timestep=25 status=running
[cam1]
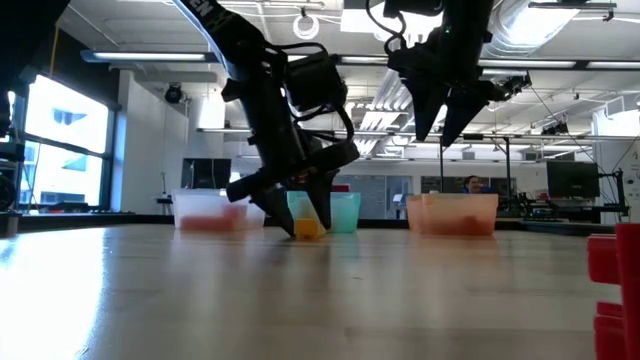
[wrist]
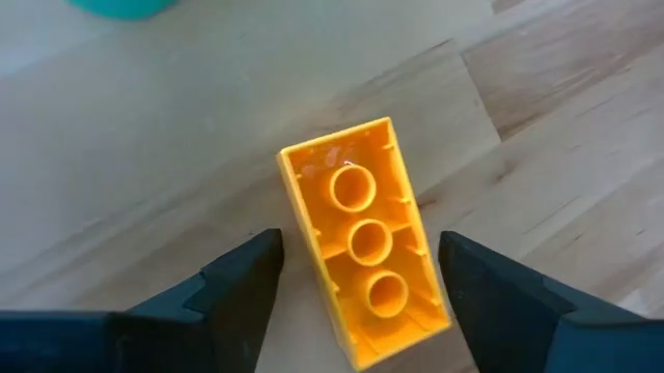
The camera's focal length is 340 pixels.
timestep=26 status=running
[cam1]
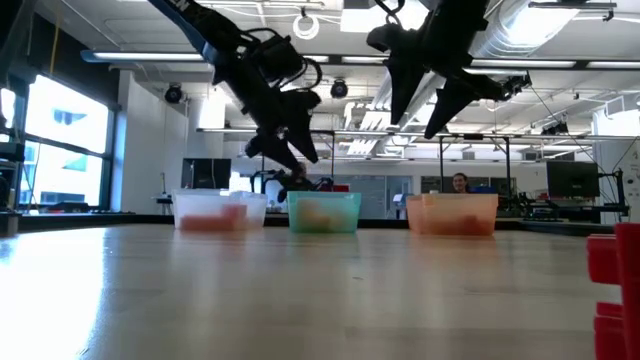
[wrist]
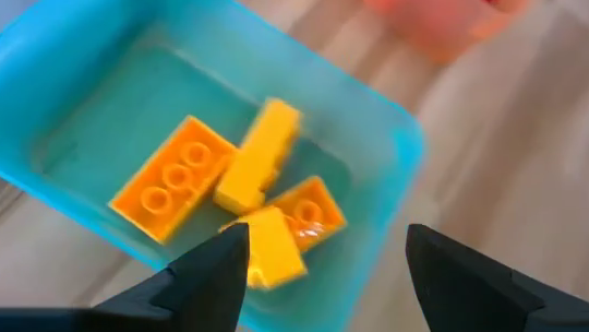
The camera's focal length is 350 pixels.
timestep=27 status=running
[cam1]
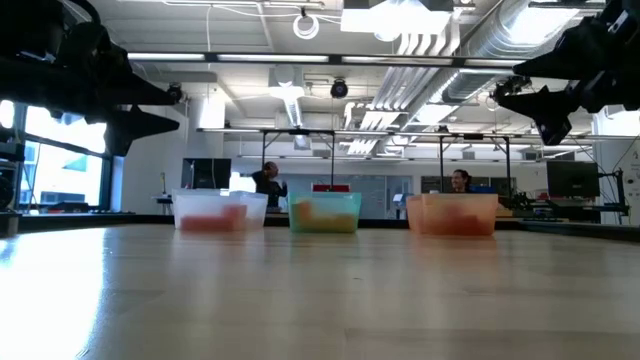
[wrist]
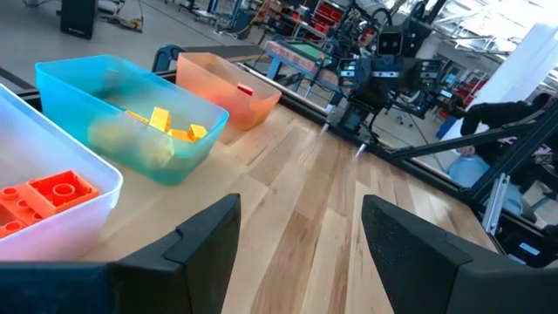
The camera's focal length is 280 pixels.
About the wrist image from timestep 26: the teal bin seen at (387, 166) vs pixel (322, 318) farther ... teal bin seen at (387, 166)
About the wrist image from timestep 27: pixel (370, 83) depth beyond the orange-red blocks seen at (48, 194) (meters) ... 0.389
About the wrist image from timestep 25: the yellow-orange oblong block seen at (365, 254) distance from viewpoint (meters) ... 0.094
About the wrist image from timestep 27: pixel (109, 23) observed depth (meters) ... 3.591
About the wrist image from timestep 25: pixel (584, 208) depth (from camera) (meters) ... 0.135
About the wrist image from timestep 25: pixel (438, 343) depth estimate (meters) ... 0.122
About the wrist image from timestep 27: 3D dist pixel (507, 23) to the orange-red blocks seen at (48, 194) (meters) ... 4.526
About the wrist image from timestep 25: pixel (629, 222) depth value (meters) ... 0.141
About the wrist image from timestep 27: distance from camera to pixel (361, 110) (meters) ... 0.703
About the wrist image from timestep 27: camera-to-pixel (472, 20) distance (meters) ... 3.419
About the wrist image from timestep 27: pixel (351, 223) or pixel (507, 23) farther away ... pixel (507, 23)
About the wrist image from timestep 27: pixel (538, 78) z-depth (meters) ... 2.450
